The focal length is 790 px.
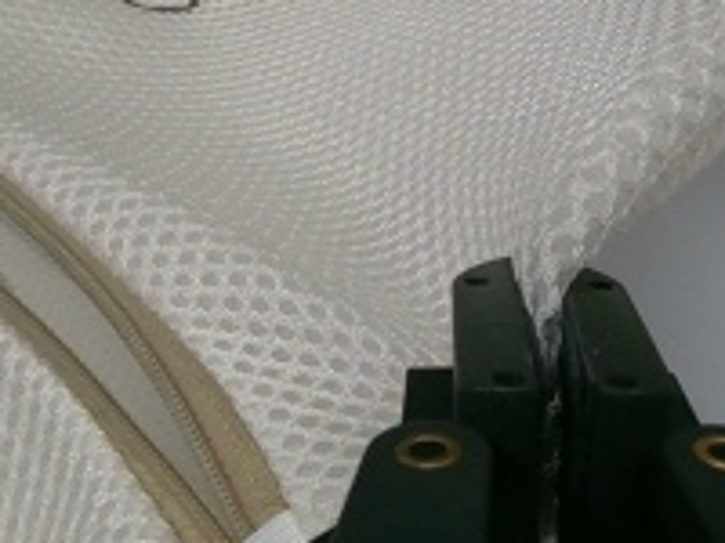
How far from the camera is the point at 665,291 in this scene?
17.1 centimetres

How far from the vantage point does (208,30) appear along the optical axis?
22.7 cm

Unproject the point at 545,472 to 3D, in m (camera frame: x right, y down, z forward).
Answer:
(0.020, 0.022, 0.084)

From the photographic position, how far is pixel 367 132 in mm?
193

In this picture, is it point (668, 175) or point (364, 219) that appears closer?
point (668, 175)

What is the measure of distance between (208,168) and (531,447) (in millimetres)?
139

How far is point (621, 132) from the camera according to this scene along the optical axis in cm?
10.7

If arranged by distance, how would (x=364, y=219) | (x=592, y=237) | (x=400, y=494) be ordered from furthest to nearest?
(x=364, y=219)
(x=592, y=237)
(x=400, y=494)

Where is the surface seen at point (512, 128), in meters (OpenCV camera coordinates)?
(0.035, -0.033, 0.179)

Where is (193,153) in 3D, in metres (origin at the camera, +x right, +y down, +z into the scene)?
(-0.040, -0.029, 0.201)

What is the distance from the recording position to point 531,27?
0.631 feet

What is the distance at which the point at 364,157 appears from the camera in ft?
0.62

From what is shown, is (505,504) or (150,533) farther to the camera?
(150,533)

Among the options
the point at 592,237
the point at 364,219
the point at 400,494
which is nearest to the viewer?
the point at 400,494

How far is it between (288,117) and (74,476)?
10.4cm

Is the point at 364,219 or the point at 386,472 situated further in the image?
the point at 364,219

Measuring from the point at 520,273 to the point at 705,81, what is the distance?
39 mm

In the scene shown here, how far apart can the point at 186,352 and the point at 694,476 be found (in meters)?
0.08

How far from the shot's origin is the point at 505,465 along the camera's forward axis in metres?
0.08

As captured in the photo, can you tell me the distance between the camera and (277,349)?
118mm

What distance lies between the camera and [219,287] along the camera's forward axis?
0.428ft

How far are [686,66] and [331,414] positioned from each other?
2.81 inches

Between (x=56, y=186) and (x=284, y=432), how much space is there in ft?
0.29
